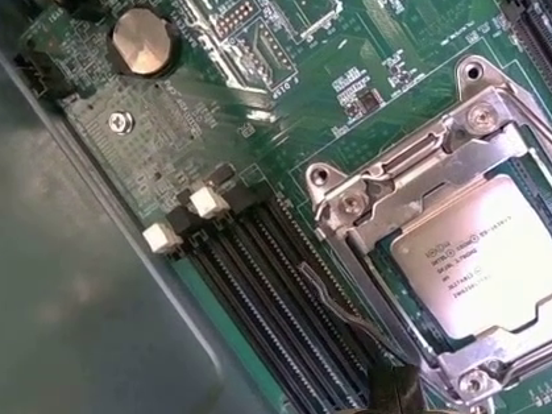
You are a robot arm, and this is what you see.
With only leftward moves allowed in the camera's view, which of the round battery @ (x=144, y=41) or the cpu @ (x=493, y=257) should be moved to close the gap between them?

the cpu

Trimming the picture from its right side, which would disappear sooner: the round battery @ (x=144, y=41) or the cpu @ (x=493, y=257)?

the cpu

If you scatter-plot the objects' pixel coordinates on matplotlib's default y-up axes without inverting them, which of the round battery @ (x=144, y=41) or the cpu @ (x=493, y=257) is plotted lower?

the round battery

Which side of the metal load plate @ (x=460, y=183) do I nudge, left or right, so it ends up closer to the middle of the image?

right

